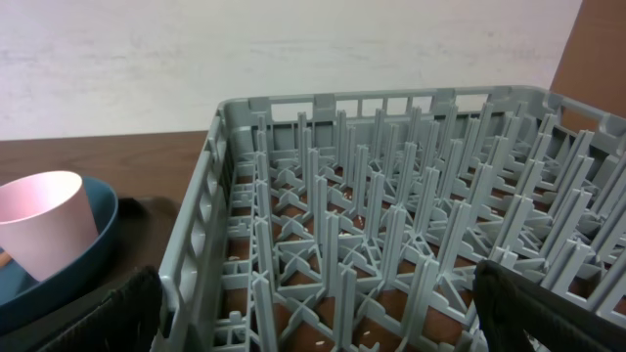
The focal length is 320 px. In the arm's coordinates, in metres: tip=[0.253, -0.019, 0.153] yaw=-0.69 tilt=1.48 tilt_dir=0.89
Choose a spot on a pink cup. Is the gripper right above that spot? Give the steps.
Pink cup: at (49, 231)
Spot straight below the gripper: below the image
Error right in the image ≈ -0.215 m
Error up in the image ≈ 0.130 m
Image right, in the arm's axes = (cos(yaw), sin(yaw)) = (cos(-0.69), sin(-0.69)) = (0.771, -0.637)
Image up, in the arm's axes = (-sin(yaw), cos(yaw)) = (0.637, 0.771)
Move = error right × image right + error up × image up = -0.215 × (0.771, -0.637) + 0.130 × (0.637, 0.771) = (-0.083, 0.237) m
Target = tip + move = (0.253, -0.019) + (-0.083, 0.237) = (0.170, 0.218) m
Length of the move = √((-0.083)² + 0.237²) = 0.251 m
Lined up (within 0.02 m)? 0.251 ≥ 0.02, so no
